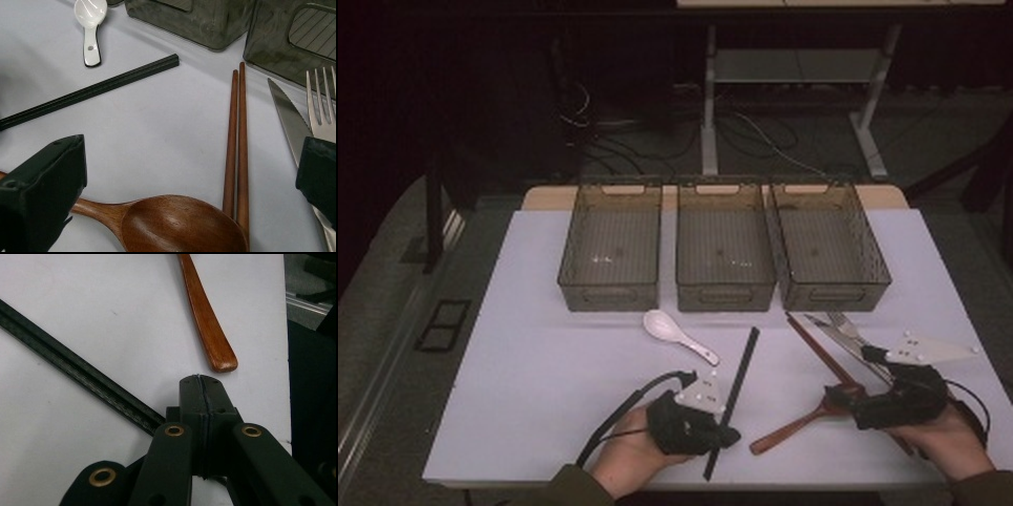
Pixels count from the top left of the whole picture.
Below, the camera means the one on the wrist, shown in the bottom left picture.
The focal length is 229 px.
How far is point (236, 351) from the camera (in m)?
0.135
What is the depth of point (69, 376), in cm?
11.1
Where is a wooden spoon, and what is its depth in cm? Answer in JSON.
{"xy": [206, 321], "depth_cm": 13.2}
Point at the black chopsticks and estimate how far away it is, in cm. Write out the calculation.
Position in the image: (50, 351)
Endpoints: (48, 360), (61, 343)
Span in pixels = √((61 − 48)² + (360 − 343)²) = 21 px
True span ≈ 1.1 cm
Distance = focal length × true span ÷ span in pixels = 229 × 1.1 ÷ 21 = 12.0 cm
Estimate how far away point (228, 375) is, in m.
0.127
